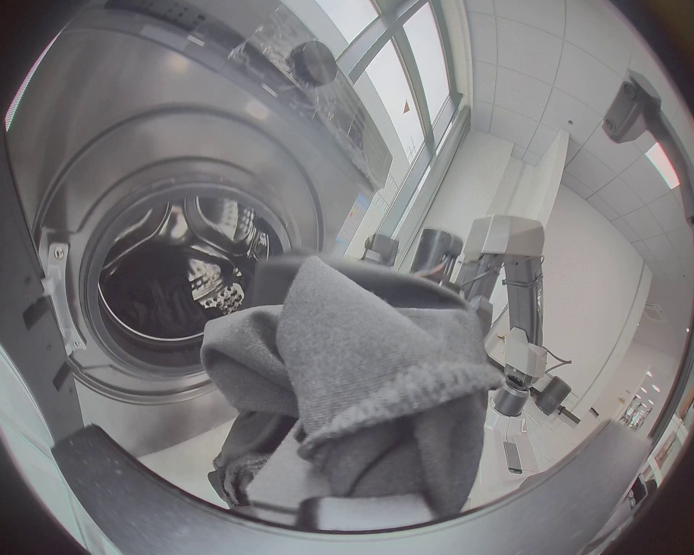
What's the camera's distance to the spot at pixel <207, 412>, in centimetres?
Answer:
Approx. 31.9 cm
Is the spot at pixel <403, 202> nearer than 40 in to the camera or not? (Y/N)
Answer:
N
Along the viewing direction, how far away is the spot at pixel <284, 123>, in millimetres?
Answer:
Approx. 169 mm
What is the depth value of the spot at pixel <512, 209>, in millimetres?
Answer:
Approx. 1885 mm
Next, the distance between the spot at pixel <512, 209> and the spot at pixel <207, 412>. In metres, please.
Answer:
Approx. 3.203 m
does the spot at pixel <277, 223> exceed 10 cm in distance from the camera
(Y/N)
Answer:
Y
